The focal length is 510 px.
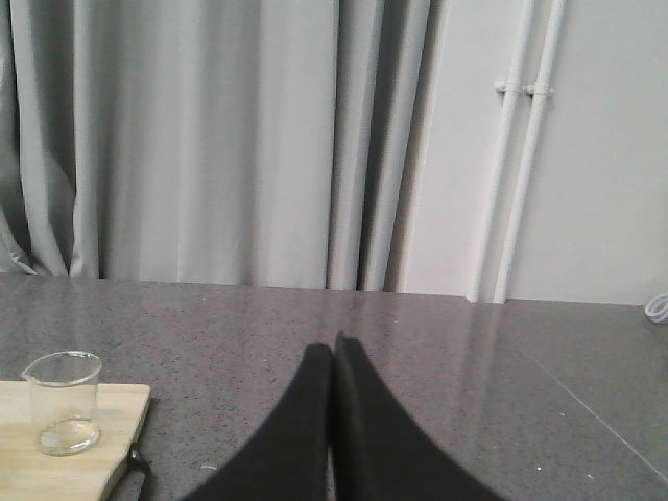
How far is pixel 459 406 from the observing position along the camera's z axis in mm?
533

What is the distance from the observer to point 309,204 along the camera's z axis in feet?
2.599

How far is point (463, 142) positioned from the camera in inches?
31.60

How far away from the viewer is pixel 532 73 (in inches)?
30.67

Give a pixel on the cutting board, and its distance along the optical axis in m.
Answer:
(42, 472), 0.358 m

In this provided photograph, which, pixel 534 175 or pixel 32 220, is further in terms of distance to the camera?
pixel 534 175

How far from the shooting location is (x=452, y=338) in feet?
2.295

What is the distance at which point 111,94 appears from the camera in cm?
72.5

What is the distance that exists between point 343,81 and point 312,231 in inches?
9.04

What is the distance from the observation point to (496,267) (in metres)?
0.860

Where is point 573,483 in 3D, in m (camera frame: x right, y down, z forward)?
(0.199, 0.206, 0.436)

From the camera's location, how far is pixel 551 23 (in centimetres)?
75.3

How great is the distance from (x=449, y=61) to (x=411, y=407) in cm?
50.9

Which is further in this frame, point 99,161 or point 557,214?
point 557,214

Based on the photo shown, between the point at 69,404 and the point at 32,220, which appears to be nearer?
the point at 69,404

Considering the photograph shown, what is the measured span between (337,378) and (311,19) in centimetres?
70.4

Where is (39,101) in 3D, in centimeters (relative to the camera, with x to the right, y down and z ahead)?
(-39.6, -18.3, 68.5)
